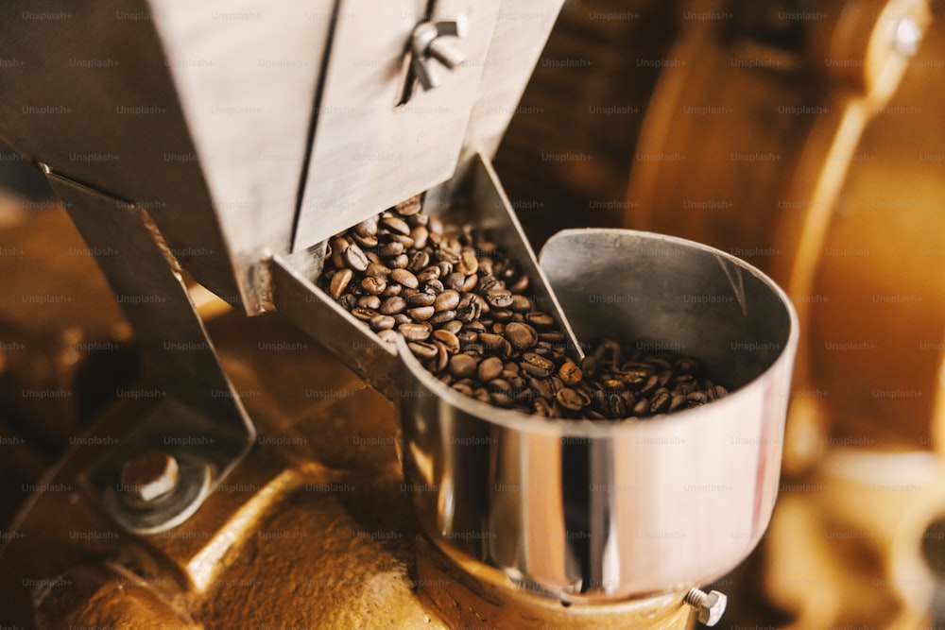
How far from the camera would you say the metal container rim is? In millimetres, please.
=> 305 millimetres.
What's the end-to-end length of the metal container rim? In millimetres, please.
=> 116 millimetres.
